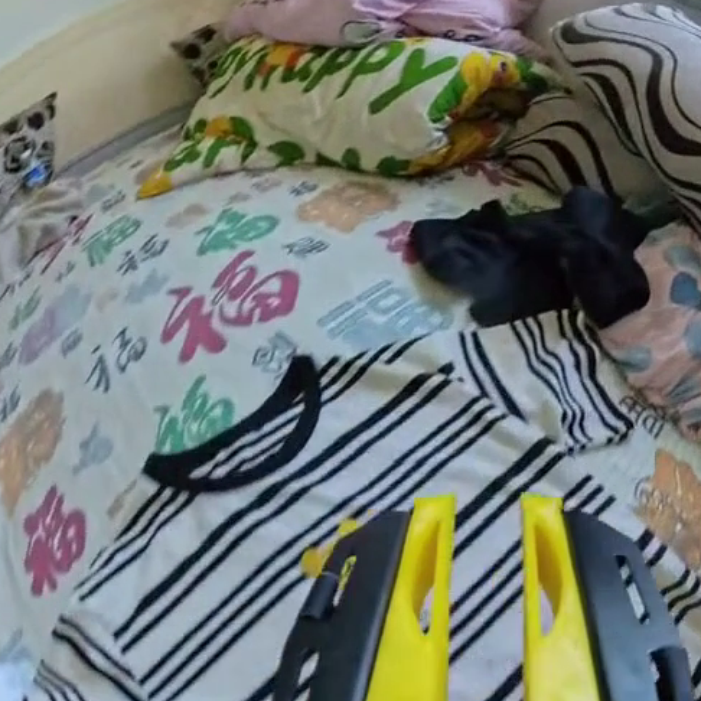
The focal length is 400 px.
(1) What is the distance between the camera and pixel <258, 286>?
A: 56.6 cm
B: 38.1 cm
Solution: A
(2) What is the distance between the camera and pixel <361, 597>?
A: 7.6 cm
B: 3.5 cm
C: 0.7 cm
D: 1.6 cm
Solution: A
(3) What is the distance between the camera and pixel <664, 398>?
A: 77.9 cm
B: 16.5 cm
C: 35.9 cm
Solution: C
